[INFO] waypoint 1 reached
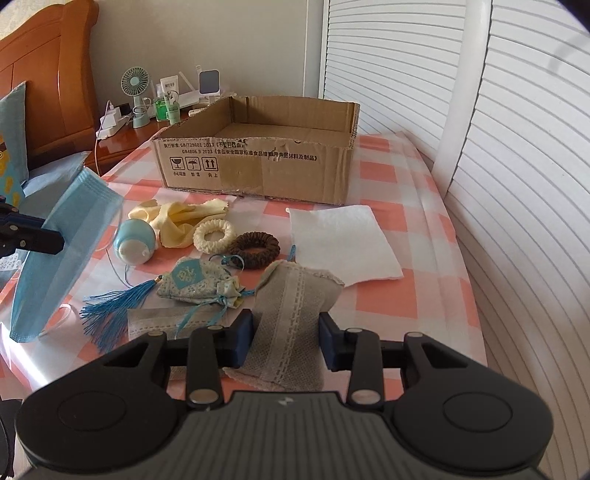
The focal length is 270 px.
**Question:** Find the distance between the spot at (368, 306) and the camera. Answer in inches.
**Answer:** Somewhere near 8.7 inches.

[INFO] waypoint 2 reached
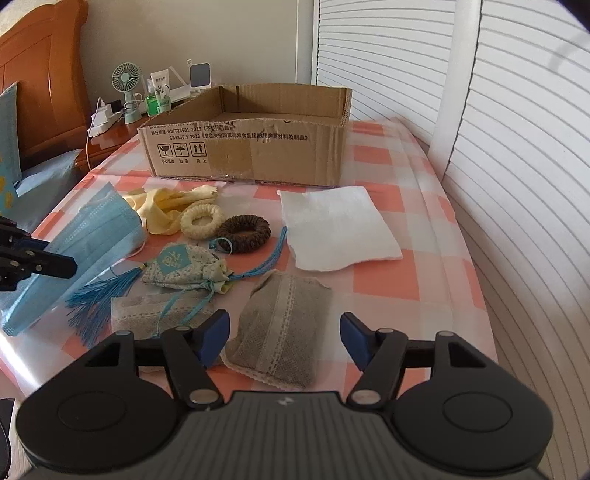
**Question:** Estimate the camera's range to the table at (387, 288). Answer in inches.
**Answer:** Somewhere near 8.1 inches.

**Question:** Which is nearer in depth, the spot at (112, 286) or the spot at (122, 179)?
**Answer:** That's the spot at (112, 286).

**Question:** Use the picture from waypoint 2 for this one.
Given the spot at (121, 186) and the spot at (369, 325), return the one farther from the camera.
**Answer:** The more distant is the spot at (121, 186).

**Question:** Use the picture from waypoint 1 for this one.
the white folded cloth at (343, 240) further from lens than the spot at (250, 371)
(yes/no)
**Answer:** Yes.

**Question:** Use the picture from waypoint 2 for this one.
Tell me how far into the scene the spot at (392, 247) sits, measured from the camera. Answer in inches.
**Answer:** It's 9.0 inches away.

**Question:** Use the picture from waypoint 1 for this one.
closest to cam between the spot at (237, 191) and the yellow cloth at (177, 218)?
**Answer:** The yellow cloth at (177, 218) is nearer the lens.

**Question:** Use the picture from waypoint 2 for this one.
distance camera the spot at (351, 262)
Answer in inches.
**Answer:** It's roughly 8.7 inches from the lens.

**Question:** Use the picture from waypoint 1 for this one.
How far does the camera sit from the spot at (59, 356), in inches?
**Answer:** 6.8 inches.

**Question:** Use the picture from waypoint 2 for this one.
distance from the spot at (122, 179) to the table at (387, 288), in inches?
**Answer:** About 15.0 inches, straight-line.

